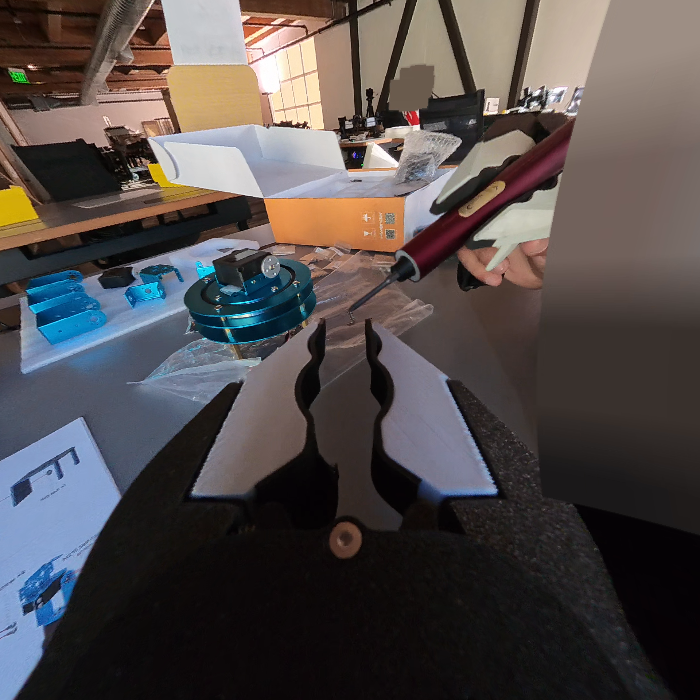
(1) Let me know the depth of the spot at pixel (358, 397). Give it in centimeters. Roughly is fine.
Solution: about 25 cm
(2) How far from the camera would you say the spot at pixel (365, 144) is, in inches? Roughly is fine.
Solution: about 119 in
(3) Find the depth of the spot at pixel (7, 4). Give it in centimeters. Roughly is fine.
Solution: about 424 cm
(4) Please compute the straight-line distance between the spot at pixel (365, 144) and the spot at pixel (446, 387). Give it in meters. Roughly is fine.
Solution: about 3.63 m
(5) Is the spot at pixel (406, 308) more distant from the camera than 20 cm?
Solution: yes
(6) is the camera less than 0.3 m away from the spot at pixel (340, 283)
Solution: no
